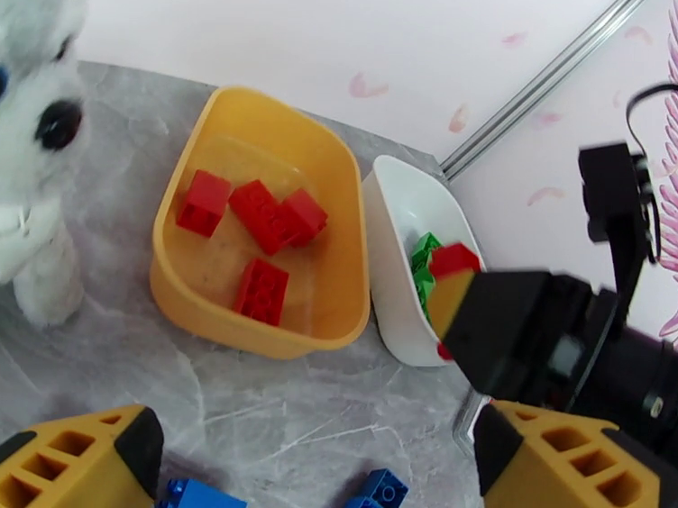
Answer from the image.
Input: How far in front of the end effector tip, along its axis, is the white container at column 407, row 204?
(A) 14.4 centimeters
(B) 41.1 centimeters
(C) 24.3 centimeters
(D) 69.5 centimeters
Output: (B) 41.1 centimeters
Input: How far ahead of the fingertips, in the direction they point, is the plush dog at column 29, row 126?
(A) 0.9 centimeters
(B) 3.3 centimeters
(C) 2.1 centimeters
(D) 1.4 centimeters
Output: (B) 3.3 centimeters
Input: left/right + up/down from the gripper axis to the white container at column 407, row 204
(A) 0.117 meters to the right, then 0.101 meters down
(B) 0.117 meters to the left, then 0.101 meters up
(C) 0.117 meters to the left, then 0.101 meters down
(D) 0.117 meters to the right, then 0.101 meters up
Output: (A) 0.117 meters to the right, then 0.101 meters down
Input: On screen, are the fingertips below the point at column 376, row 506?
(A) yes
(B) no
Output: (B) no
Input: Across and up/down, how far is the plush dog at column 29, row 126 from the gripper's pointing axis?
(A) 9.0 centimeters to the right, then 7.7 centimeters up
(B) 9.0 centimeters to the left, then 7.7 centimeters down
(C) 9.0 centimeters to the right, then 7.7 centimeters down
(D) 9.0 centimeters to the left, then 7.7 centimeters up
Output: (D) 9.0 centimeters to the left, then 7.7 centimeters up
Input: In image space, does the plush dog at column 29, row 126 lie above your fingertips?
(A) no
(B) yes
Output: (B) yes
